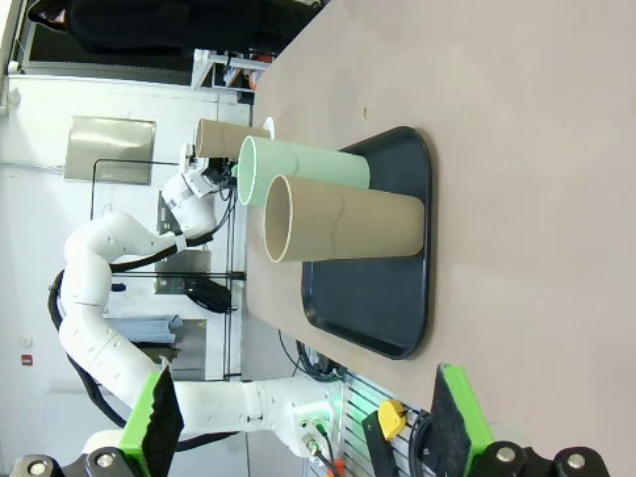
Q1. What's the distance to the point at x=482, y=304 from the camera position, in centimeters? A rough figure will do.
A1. 41 cm

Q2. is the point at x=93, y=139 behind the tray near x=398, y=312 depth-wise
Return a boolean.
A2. true

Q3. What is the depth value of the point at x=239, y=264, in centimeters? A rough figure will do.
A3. 431 cm

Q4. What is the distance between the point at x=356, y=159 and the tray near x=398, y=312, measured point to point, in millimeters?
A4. 205 mm

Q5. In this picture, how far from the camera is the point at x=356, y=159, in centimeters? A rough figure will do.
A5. 61 cm

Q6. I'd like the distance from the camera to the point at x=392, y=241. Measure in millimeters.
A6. 482 mm

